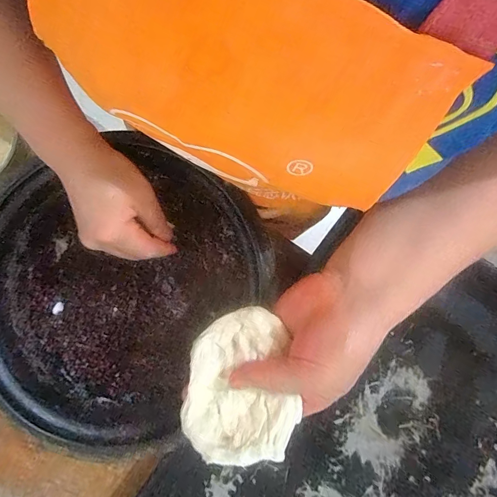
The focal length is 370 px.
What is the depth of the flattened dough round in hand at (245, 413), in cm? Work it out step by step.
Opposite edges: (241, 308), (241, 467)
True size ≈ 11.9 cm
Size in pixels = 467 - 308 = 159 px
Depth = focal length × true size / size in pixels = 370 × 11.9 / 159 = 27.7 cm
